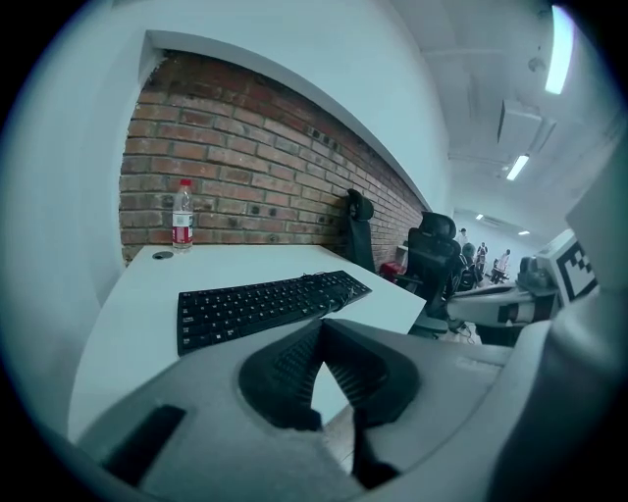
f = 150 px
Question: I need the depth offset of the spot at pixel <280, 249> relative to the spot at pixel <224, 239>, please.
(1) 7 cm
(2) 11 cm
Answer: (2)

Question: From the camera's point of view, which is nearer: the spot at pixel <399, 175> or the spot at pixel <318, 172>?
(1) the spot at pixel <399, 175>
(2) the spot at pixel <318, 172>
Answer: (2)

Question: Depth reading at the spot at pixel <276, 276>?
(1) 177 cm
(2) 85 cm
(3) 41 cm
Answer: (3)

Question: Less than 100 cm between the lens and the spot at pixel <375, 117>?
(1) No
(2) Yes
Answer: (2)

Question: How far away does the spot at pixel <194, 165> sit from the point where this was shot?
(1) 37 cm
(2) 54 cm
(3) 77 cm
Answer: (1)

